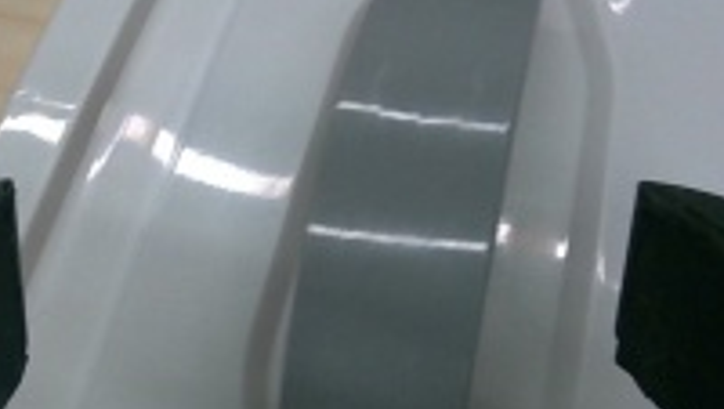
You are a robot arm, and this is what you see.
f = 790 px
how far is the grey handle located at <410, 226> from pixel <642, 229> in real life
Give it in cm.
about 2.7 cm
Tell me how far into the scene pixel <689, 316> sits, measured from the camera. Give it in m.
about 0.089 m
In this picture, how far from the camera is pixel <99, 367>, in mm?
about 138 mm
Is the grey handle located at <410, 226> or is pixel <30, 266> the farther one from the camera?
pixel <30, 266>
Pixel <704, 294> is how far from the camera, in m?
about 0.087 m
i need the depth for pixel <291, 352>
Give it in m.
about 0.104 m
